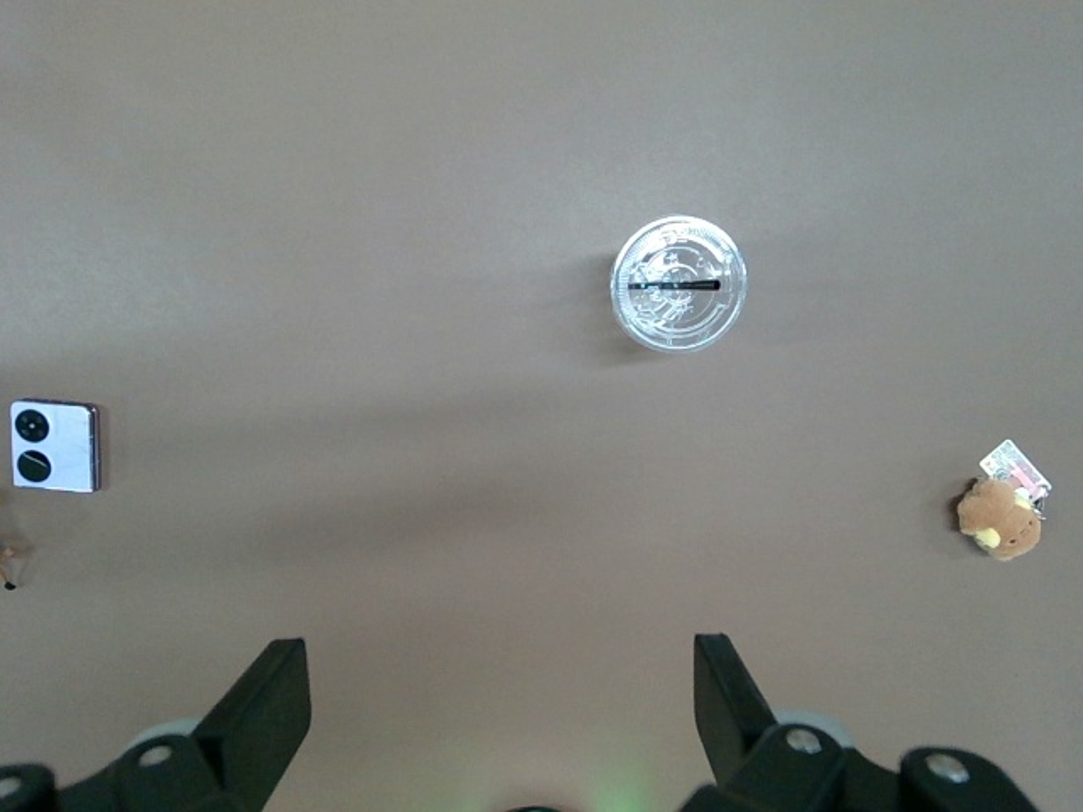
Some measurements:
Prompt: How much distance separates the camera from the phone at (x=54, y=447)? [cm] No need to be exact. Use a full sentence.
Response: Measured from the camera, the phone at (x=54, y=447) is 61 centimetres away.

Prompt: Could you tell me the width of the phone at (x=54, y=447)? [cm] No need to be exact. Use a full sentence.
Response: The real width of the phone at (x=54, y=447) is roughly 8 centimetres.

